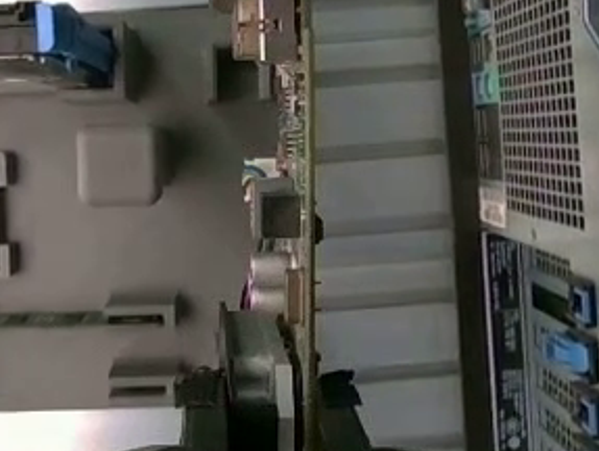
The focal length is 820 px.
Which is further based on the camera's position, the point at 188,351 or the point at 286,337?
the point at 188,351

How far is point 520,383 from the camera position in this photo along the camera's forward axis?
438 mm

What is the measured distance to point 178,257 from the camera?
431 mm

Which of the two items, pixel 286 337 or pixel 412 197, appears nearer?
pixel 286 337

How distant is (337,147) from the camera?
43.4cm

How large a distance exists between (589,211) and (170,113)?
217 mm

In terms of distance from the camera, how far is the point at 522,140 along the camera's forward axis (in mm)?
358

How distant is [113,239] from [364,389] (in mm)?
155

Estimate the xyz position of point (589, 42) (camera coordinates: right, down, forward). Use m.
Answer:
(0.098, -0.062, 0.281)

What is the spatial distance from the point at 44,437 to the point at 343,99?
241 mm

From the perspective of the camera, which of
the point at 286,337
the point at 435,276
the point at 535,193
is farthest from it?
the point at 435,276

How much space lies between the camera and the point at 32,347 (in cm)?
43.0

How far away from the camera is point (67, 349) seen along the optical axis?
431 millimetres

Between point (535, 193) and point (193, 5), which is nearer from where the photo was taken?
point (535, 193)

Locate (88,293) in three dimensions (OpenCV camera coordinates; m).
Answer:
(-0.111, 0.035, 0.428)

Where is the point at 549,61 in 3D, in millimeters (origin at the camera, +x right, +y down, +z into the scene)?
(96, -64, 320)

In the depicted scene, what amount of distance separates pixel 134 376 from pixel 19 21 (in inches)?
8.08

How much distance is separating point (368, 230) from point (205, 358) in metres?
0.11

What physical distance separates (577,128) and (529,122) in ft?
0.16

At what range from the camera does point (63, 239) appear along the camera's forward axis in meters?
0.42

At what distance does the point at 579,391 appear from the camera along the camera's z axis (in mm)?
316

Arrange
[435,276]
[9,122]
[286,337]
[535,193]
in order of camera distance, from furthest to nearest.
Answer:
[435,276], [9,122], [535,193], [286,337]

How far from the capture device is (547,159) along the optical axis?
33.3 cm
